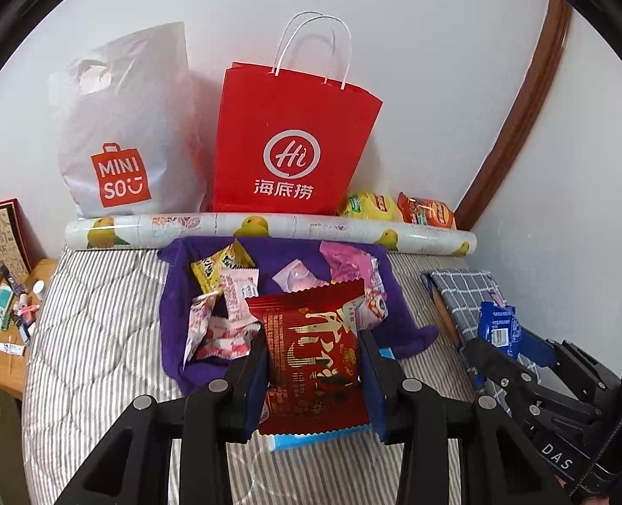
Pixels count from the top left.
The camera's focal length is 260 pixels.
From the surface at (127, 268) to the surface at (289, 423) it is 36.1 cm.
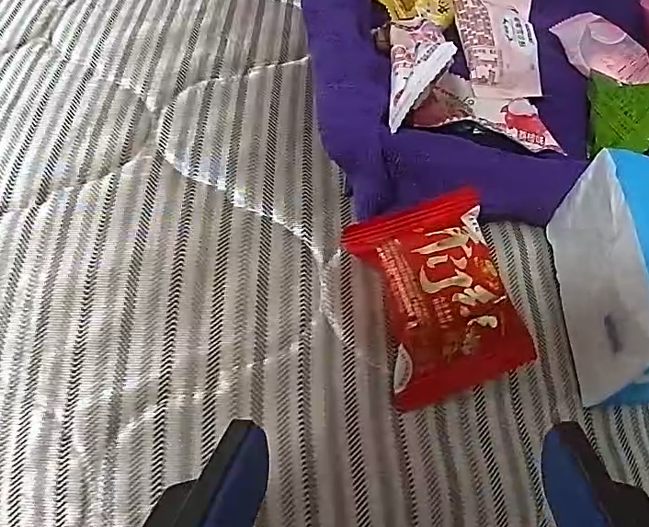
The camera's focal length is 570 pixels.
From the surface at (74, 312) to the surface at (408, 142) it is 13.3 cm.
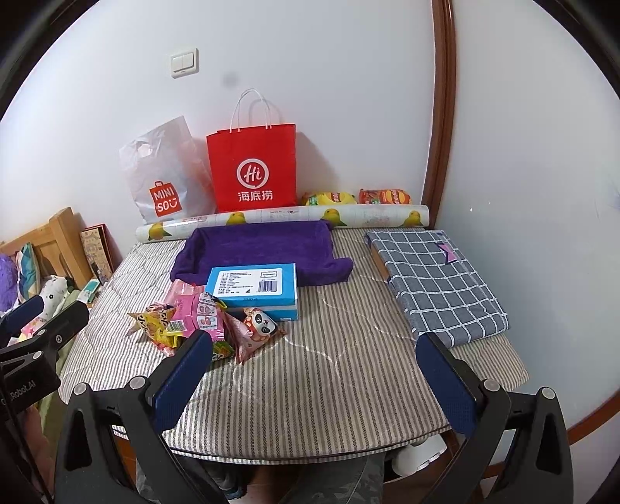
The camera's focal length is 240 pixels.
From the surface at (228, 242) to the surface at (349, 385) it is 44.6 cm.
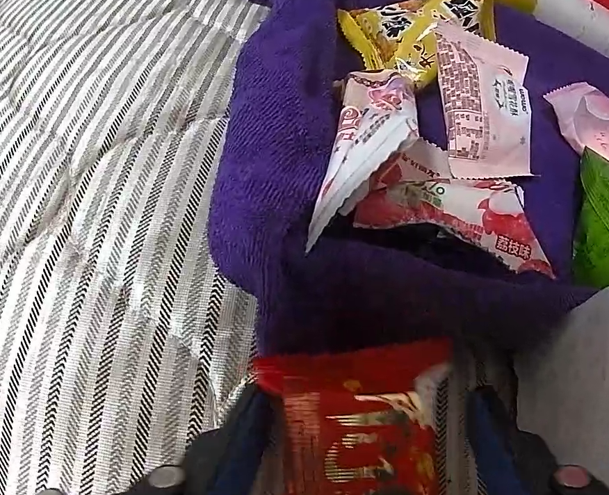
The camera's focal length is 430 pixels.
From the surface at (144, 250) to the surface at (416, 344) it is 9.5 cm.
